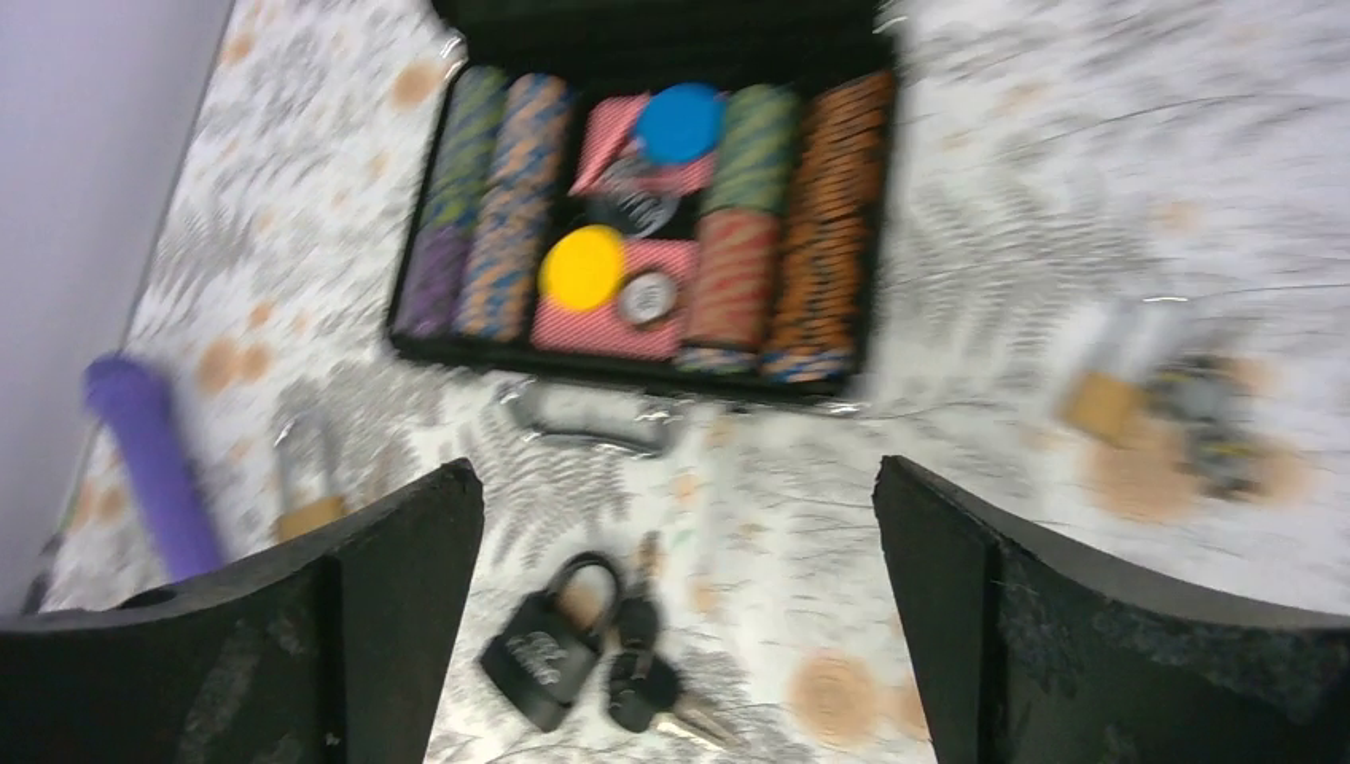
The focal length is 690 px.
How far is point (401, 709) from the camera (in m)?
0.107
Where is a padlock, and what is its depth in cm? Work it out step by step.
Pixel: (542, 656)
Edge pixels: (510, 700), (618, 571)
Apparent size = √((618 − 510)² + (700 − 571)²) = 168 px
Physical size ≈ 8.4 cm
Distance = focal length × physical size ÷ apparent size = 690 × 8.4 ÷ 168 = 34.5 cm
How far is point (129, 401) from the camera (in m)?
0.503
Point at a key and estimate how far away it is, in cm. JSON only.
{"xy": [653, 704], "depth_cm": 33.6}
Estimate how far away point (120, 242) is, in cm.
64.3
